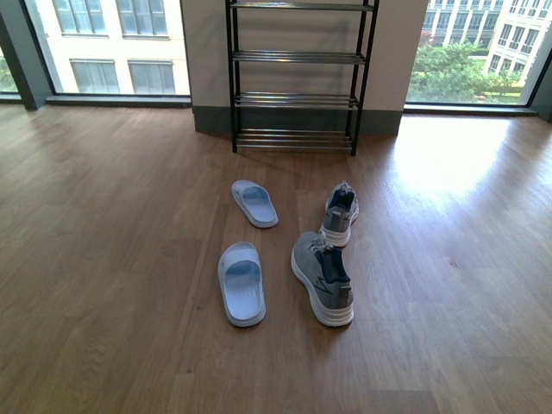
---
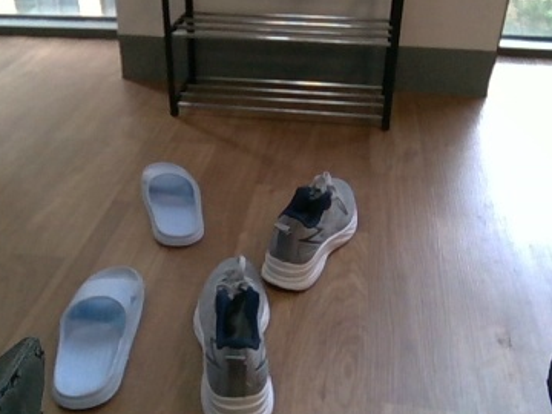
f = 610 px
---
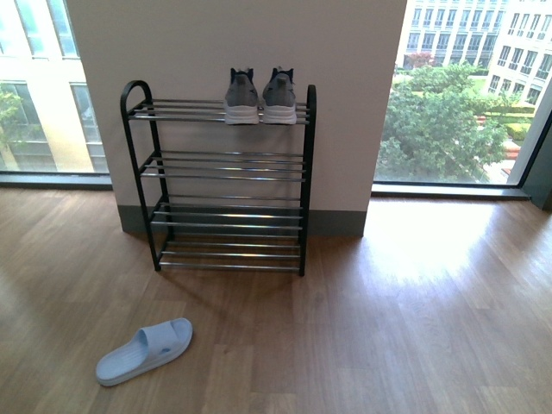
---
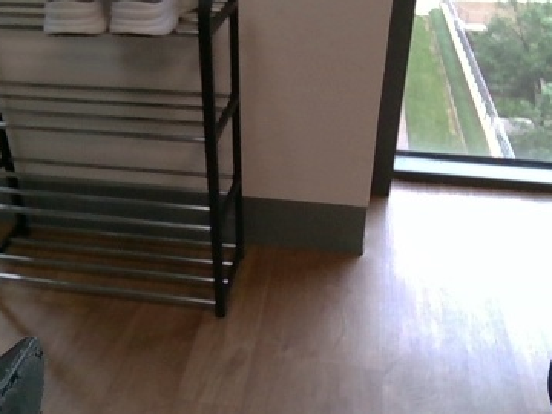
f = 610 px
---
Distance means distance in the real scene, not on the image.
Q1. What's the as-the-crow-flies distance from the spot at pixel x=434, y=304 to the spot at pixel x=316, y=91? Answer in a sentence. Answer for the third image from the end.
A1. A straight line from the spot at pixel x=434, y=304 to the spot at pixel x=316, y=91 would be 34.7 inches long.

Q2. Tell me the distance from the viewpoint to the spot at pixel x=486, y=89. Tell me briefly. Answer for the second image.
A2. The spot at pixel x=486, y=89 sits 63.5 inches from the camera.

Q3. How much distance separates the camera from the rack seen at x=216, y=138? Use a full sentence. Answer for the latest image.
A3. The camera's distance to the rack seen at x=216, y=138 comes out to 37.9 inches.

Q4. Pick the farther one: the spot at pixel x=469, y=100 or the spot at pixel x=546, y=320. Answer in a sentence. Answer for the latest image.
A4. Between the spot at pixel x=469, y=100 and the spot at pixel x=546, y=320, the greater distance from the camera belongs to the spot at pixel x=469, y=100.

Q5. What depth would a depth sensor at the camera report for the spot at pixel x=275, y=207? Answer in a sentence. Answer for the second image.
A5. The z-distance from the camera to the spot at pixel x=275, y=207 is 44.0 inches.

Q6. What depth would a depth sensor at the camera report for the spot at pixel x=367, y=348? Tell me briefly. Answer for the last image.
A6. The depth of the spot at pixel x=367, y=348 is 41.9 inches.

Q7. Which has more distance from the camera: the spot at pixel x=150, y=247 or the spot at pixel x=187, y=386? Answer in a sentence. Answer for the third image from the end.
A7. Comparing how far the spot at pixel x=187, y=386 and the spot at pixel x=150, y=247 are from the camera, the farther is the spot at pixel x=150, y=247.

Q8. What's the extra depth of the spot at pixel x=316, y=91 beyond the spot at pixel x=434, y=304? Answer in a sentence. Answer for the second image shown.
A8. From the viewpoint, the spot at pixel x=316, y=91 is farther than the spot at pixel x=434, y=304 by approximately 29.4 inches.

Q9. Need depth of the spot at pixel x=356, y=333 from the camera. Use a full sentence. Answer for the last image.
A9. The camera's distance to the spot at pixel x=356, y=333 comes out to 43.1 inches.

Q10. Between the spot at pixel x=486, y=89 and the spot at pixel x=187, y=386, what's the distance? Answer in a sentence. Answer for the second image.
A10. In the real scene, the spot at pixel x=486, y=89 and the spot at pixel x=187, y=386 are separated by 47.3 inches, point to point.

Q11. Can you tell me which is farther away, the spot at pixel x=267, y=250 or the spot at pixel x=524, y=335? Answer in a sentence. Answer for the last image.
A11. Of the two, the spot at pixel x=267, y=250 and the spot at pixel x=524, y=335, the farther is the spot at pixel x=267, y=250.

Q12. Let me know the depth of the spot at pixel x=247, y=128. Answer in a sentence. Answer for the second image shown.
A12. The distance between the lens and the spot at pixel x=247, y=128 is 56.1 inches.

